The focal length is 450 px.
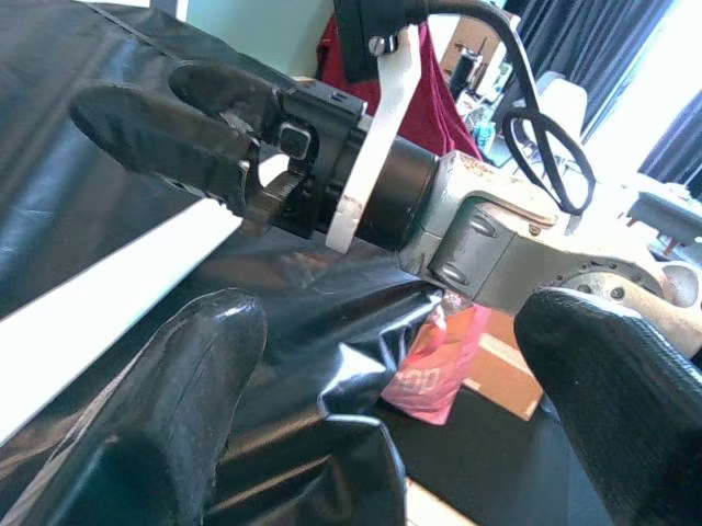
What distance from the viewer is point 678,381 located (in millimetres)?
64

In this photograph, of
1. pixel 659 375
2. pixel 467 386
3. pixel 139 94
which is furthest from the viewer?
pixel 467 386

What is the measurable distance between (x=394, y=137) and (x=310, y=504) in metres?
0.180

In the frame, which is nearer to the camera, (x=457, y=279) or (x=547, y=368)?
(x=547, y=368)

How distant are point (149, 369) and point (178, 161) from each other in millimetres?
113

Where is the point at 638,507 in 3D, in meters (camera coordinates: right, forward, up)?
(0.041, 0.065, -0.036)

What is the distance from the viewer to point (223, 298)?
90 millimetres

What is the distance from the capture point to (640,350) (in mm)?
70

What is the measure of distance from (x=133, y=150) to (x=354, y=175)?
8.3 centimetres

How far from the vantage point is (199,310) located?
81 millimetres

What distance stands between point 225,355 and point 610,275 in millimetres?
151

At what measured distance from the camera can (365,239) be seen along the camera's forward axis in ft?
0.599

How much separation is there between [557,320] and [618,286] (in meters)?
0.103

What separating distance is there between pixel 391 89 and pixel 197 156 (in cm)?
7.3

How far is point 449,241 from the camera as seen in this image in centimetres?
17.5

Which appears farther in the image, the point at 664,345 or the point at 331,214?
the point at 331,214

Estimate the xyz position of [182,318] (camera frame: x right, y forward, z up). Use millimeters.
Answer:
(-30, 78, -10)

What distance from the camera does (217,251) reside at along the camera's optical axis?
0.329 metres

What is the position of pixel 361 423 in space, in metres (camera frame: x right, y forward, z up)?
(0.003, 0.245, -0.088)

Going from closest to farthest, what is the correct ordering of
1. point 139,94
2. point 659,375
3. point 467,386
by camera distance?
point 659,375 → point 139,94 → point 467,386

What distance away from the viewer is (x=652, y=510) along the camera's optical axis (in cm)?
6.4

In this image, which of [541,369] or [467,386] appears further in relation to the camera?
[467,386]

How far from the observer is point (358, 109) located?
171 mm
